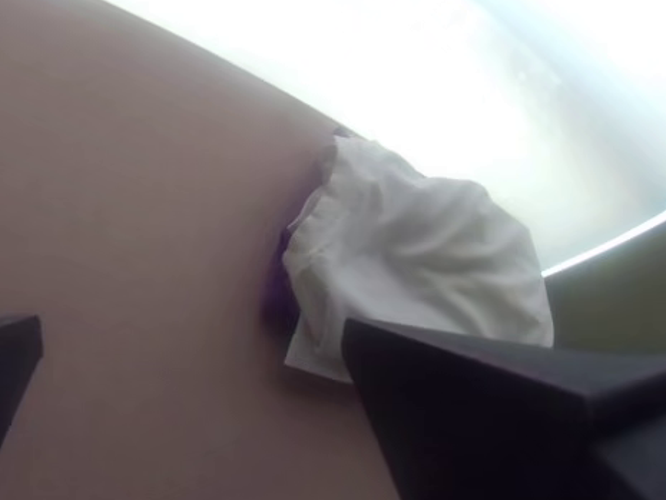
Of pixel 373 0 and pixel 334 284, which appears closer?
pixel 334 284

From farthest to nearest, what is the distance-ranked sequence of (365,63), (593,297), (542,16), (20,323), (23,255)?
(593,297)
(365,63)
(542,16)
(23,255)
(20,323)

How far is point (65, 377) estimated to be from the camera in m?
0.315

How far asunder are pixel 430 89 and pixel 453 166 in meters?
0.146

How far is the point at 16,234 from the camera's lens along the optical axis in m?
0.324

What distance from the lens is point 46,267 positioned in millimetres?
330

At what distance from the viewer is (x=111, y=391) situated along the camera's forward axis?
0.330 metres

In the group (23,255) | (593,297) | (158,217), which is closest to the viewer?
(23,255)

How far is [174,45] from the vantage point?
458mm

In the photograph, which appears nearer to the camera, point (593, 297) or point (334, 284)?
point (334, 284)

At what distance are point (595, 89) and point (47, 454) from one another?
694 mm

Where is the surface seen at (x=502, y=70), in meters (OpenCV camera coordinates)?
(0.225, -0.214, 0.571)

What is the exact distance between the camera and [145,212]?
1.269 ft

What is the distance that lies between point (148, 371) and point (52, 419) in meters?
0.083

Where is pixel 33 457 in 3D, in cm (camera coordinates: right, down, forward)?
(-20.2, 15.8, 28.4)

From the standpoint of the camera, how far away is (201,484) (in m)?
0.343

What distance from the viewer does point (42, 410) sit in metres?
0.298

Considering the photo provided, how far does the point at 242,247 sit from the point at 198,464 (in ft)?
0.619

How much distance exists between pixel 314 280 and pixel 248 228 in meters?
0.098

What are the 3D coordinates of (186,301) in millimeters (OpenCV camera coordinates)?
(-116, 43, 383)

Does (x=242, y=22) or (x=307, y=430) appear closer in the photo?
(x=307, y=430)

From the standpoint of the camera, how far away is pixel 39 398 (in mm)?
299

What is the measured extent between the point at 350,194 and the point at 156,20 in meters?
0.289
